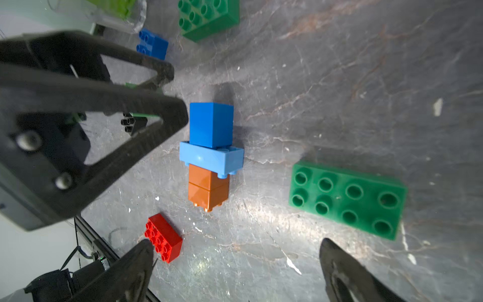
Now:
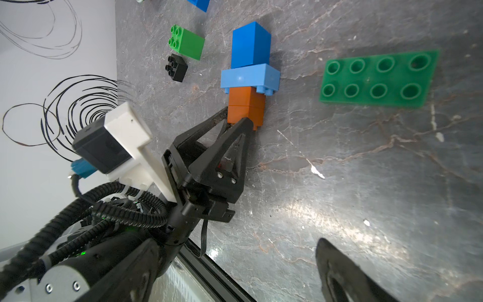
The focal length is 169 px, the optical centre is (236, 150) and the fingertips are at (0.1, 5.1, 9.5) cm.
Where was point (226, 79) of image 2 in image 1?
[185, 153]
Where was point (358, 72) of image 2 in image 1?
[327, 191]
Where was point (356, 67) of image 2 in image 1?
[324, 183]
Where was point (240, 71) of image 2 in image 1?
[199, 151]
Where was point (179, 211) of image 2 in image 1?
out of view
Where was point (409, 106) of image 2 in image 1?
[382, 238]
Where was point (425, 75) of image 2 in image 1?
[395, 212]
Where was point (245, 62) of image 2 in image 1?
[205, 142]
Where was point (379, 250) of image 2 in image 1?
out of view
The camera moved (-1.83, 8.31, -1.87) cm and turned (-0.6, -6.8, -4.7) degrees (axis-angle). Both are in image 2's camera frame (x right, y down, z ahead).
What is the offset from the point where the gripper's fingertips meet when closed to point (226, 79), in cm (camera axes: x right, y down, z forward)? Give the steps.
In image 1: (185, 153)
Lens distortion: small
Corrected for the turn = (185, 153) rotated by (0.6, 6.8, 4.7) degrees = (206, 148)
Shift in y = 148 − 79 = 69 px
Pixels from centre = 148 − 150 = -2 px
Depth = (focal length × move down − pixels from centre × move ahead) / shift = (169 × 8.31 − (-2) × (-1.87)) / 69 = (1404.39 − 3.74) / 69 = 1400.65 / 69 = 20.3 cm
Right of the camera ≈ -1.2 cm
Down from the camera ≈ -7.9 cm
From the fingertips = (right, down, depth) − fingertips = (-1.2, -7.9, 20.3) − (0.1, 5.1, 9.5) = (-1.3, -13.0, 10.8) cm
Between the fingers? no
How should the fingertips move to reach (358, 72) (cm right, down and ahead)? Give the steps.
In image 1: (327, 191)
Lens distortion: small
Corrected for the turn = (327, 191) rotated by (0.6, 6.8, 4.7) degrees = (350, 201)
Shift in y = 201 − 72 = 129 px
Pixels from centre = 201 − 150 = 51 px
Depth = (focal length × move down − pixels from centre × move ahead) / shift = (169 × 8.31 − 51 × (-1.87)) / 129 = (1404.39 − (-95.37)) / 129 = 1499.76 / 129 = 11.6 cm
Right of the camera ≈ 8.4 cm
Down from the camera ≈ -5.0 cm
From the fingertips = (right, down, depth) − fingertips = (8.4, -5.0, 11.6) − (0.1, 5.1, 9.5) = (8.3, -10.1, 2.1) cm
Between the fingers? no
